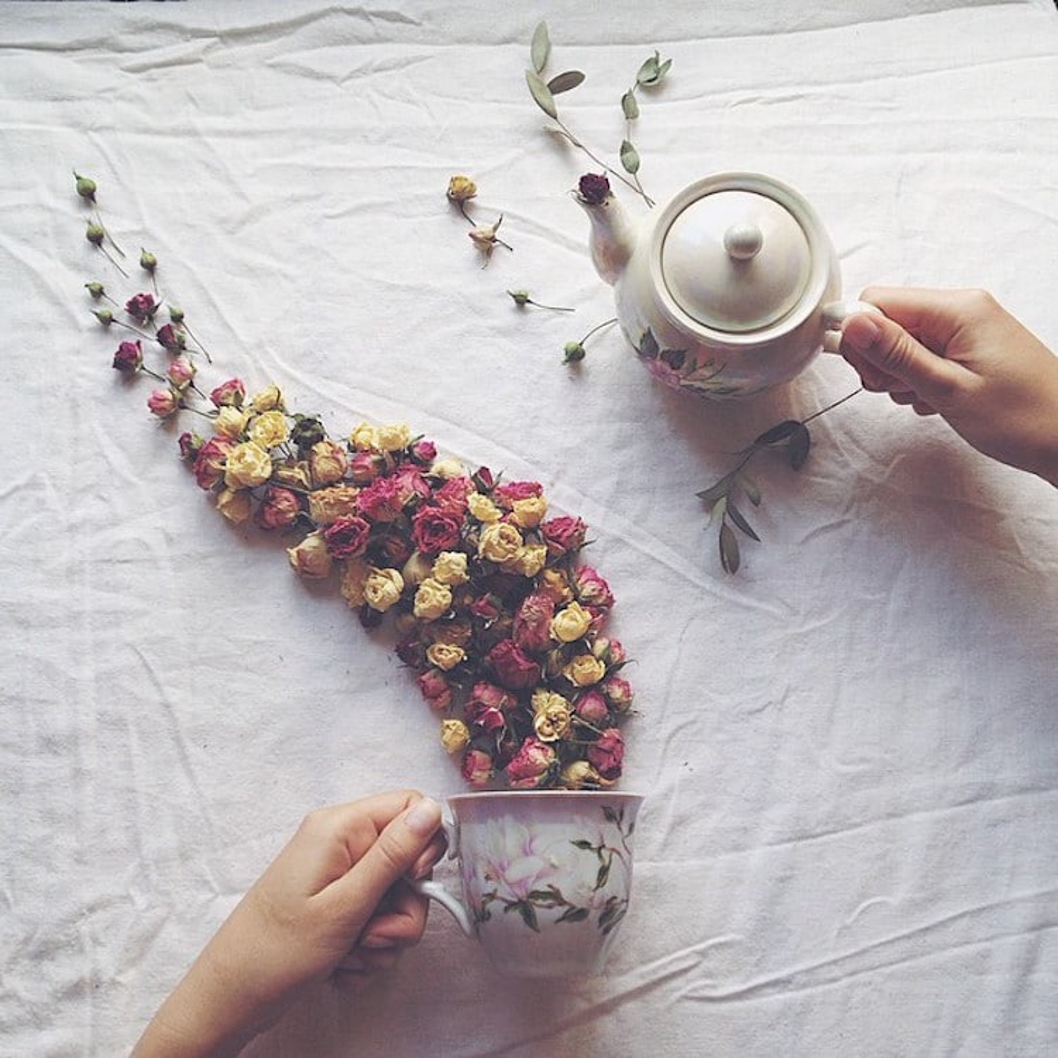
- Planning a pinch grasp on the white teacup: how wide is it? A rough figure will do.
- 11 cm
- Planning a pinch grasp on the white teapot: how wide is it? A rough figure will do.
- 12 cm
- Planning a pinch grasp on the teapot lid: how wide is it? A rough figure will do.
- 8 cm
